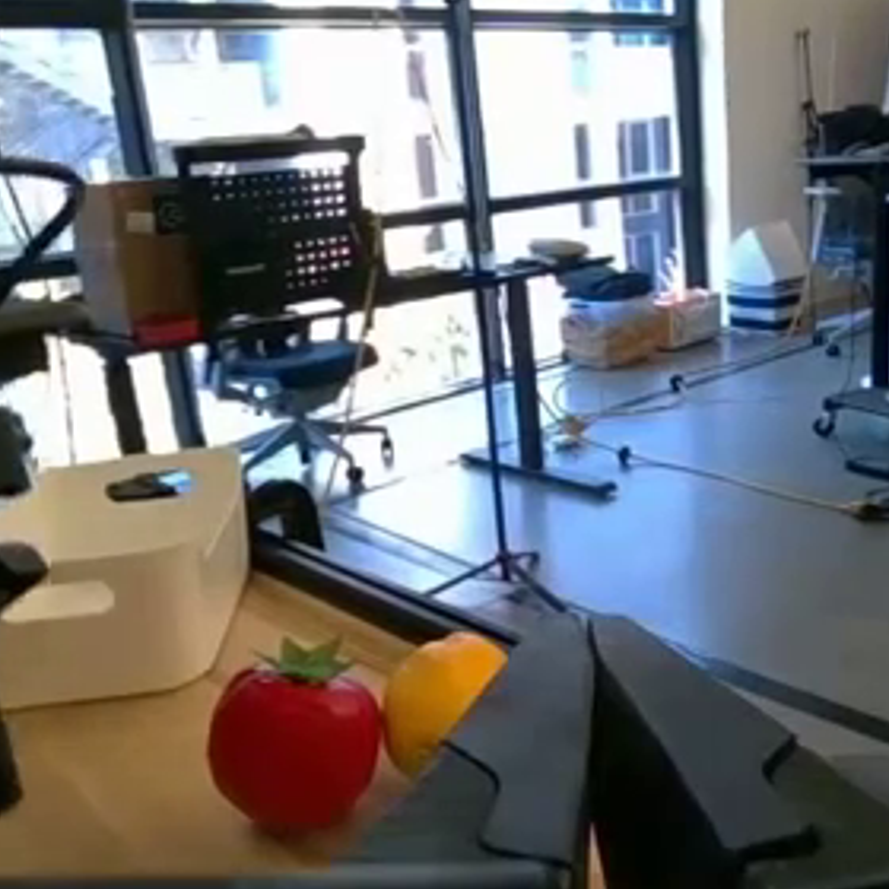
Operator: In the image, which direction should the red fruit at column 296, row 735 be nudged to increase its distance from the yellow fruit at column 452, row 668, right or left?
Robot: Left
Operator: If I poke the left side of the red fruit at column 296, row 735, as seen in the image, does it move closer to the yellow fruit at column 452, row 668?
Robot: Yes
